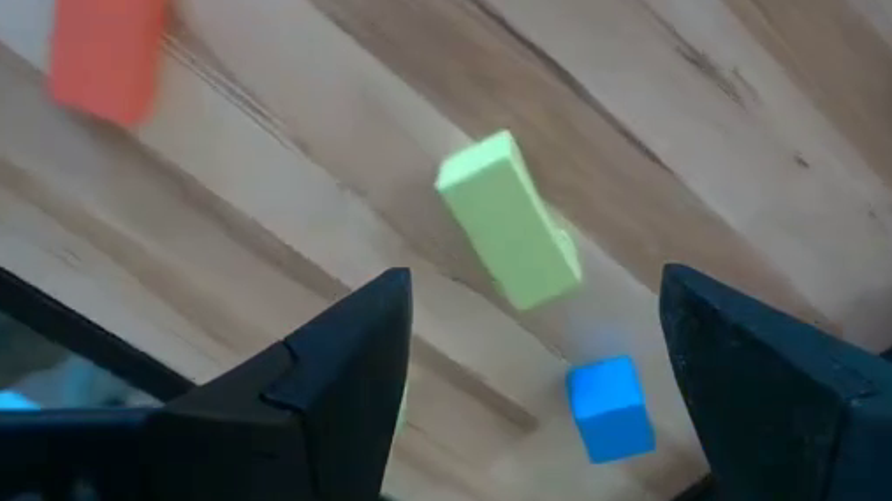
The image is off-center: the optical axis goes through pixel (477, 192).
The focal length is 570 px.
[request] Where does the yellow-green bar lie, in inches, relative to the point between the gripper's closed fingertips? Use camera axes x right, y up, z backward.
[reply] -0.1, 0.3, -3.9
